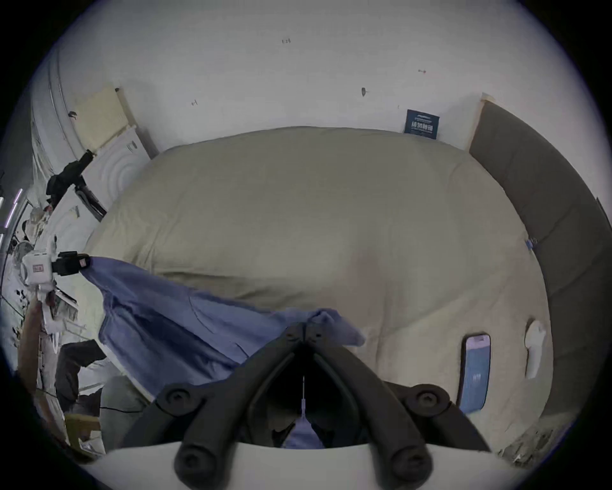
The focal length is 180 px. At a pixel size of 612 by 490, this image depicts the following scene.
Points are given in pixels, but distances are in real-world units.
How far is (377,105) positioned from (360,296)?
0.883 m

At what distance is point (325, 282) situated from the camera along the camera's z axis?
315mm

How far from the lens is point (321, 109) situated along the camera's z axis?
747 millimetres

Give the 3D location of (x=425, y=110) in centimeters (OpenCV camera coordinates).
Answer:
(58.0, -65.9, 59.2)

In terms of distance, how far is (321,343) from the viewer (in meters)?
0.082

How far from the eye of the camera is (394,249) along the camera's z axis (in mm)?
332

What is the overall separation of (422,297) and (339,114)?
89.0cm

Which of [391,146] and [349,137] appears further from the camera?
[349,137]

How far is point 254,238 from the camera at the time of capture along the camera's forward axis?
38.7 centimetres

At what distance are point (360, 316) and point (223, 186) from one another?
534 mm

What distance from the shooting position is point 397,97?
0.596 meters

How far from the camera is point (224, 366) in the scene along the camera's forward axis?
22.7cm

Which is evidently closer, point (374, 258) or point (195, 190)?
point (374, 258)

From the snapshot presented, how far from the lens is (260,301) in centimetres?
30.6

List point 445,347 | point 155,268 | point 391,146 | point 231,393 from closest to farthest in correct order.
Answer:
1. point 231,393
2. point 445,347
3. point 155,268
4. point 391,146

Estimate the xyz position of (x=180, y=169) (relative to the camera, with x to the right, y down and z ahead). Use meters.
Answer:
(-0.615, -0.373, 0.700)

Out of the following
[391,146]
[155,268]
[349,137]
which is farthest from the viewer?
[349,137]

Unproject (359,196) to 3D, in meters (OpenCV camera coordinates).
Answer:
(0.132, -0.121, 0.429)

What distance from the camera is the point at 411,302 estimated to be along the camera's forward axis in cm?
27.1

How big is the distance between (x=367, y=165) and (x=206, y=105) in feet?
3.379

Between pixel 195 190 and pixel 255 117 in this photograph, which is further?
pixel 255 117

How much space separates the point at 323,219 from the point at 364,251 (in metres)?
0.119

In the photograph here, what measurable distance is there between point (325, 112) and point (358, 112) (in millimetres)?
167
